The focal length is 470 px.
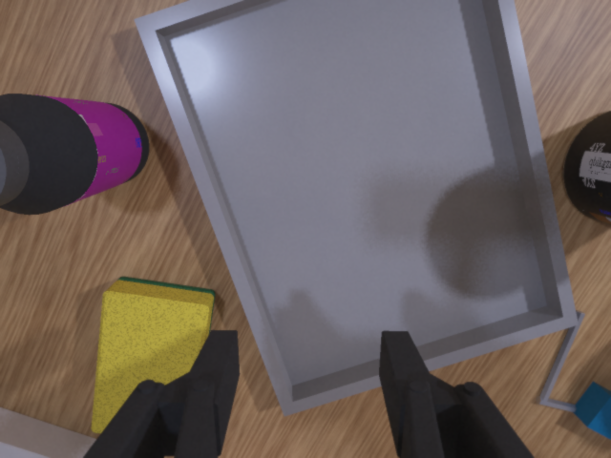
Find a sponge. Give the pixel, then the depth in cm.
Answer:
[146,339], 25.8 cm

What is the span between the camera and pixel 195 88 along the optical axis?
0.253 metres

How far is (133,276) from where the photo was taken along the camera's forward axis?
0.911 ft

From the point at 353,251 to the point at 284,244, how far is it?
4.1cm

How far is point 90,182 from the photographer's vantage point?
7.44 inches

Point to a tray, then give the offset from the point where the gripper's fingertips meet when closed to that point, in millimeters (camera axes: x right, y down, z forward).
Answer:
[367, 178], offset (34, -73, 101)

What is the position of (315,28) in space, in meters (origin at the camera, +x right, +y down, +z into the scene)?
(0.005, -0.106, 0.249)

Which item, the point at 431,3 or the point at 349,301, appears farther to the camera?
the point at 349,301

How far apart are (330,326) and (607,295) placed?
0.573 feet

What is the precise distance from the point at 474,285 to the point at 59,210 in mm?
247

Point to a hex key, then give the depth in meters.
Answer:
[558, 368], 0.299 meters

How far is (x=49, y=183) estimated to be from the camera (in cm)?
16.5

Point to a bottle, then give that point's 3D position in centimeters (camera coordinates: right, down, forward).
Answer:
[65, 151], at (-8.6, -2.8, 16.8)

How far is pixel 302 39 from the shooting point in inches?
9.83

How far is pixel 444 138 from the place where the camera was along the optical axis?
26.5 cm

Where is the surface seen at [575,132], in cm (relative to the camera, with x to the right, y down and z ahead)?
(15.5, -5.6, 27.0)

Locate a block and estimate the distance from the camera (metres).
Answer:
(596,409), 0.295 metres

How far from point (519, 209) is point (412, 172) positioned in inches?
2.69

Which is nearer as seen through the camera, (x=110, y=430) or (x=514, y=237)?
(x=110, y=430)

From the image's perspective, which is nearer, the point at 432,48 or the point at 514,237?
the point at 432,48

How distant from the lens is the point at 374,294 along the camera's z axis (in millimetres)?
284

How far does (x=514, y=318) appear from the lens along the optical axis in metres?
0.289
